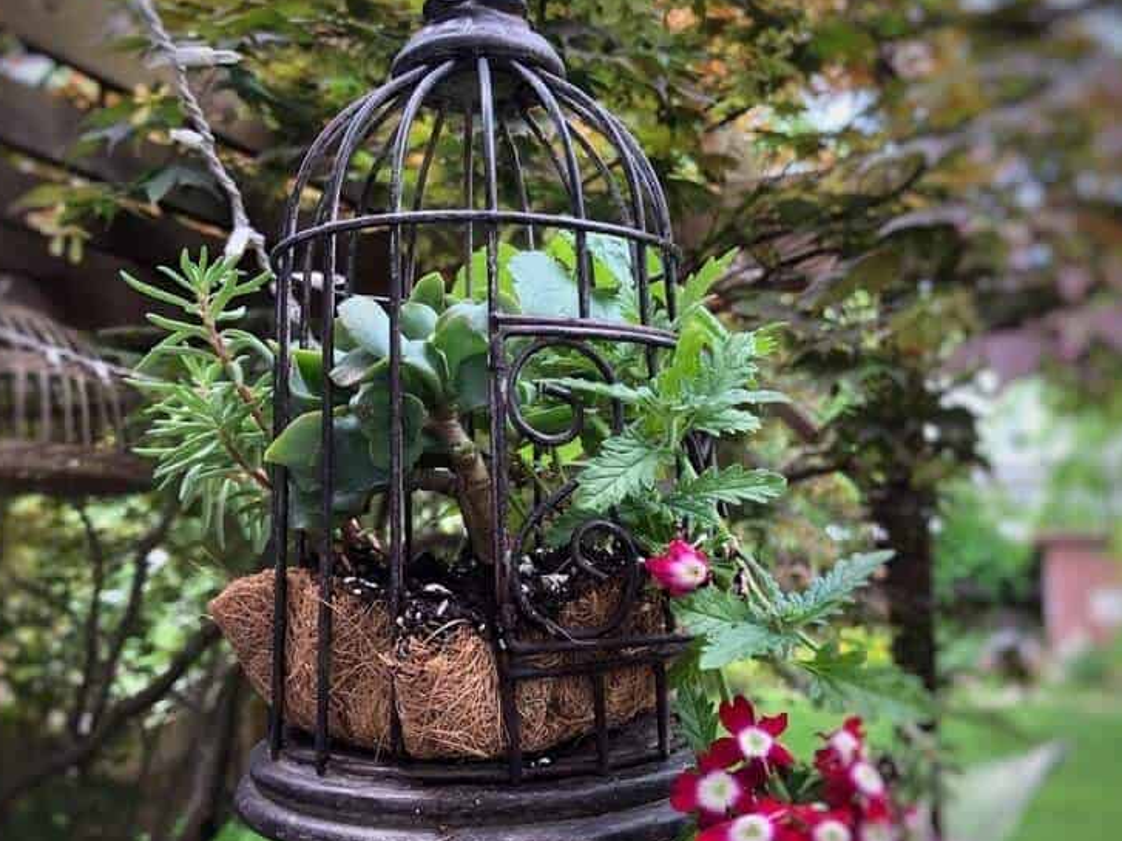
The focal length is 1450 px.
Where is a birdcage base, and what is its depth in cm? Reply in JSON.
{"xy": [457, 809], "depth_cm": 43.5}
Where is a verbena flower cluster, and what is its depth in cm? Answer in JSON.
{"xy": [795, 804], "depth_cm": 44.4}
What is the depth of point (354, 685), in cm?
46.0
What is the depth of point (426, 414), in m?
0.455
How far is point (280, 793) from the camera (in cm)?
45.8
